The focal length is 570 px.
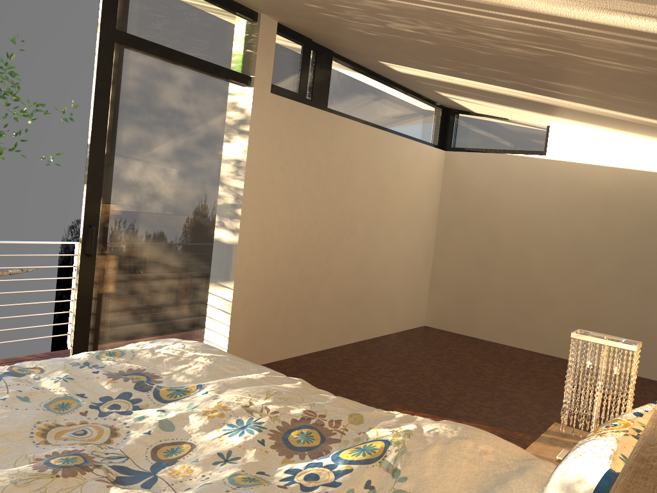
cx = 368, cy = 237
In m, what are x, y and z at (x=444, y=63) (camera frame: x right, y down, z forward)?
(0.53, -1.21, 3.94)

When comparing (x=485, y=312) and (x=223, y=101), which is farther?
(x=485, y=312)

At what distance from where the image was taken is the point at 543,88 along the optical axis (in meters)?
3.94

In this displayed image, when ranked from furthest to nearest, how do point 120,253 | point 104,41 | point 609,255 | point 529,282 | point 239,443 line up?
point 529,282 → point 609,255 → point 120,253 → point 104,41 → point 239,443

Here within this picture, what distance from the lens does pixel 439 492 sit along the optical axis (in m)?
1.32

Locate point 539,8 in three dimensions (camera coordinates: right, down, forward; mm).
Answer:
(704, -941, 2321)

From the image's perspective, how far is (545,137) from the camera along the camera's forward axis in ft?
19.0

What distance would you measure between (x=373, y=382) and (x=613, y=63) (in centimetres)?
260

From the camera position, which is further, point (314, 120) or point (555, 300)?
point (555, 300)

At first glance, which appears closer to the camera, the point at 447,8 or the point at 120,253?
the point at 447,8

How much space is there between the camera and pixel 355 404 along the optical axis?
76.9 inches

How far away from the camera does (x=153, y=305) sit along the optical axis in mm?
3425

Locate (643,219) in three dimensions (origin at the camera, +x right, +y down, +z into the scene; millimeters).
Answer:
(2530, -172, 5204)

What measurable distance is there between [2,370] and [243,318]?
219 centimetres

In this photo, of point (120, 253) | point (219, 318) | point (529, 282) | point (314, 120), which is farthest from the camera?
point (529, 282)

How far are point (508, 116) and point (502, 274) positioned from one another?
163cm

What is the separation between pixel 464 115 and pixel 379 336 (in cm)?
261

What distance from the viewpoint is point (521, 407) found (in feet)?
12.9

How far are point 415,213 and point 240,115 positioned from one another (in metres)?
2.57

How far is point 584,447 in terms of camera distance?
1.23 meters

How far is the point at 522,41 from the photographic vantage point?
9.46 feet

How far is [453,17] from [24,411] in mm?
2389

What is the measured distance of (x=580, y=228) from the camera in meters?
5.51
